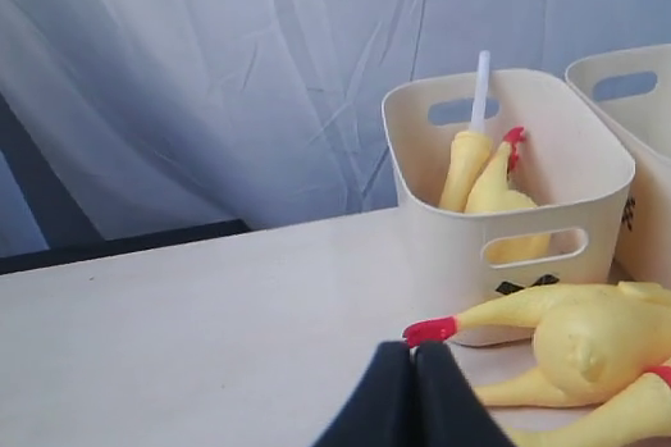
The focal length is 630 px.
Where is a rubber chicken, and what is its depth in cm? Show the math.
Location: (598, 336)
Edges: (565, 284), (570, 406)
Size in pixels = √((570 - 565)² + (406 - 284)²) = 122 px
Real size ≈ 8.8 cm
Depth = focal length × real size / size in pixels = 630 × 8.8 / 122 = 45.4 cm
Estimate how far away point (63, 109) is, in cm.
83.4
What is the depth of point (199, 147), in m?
0.839
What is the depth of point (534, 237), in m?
0.548
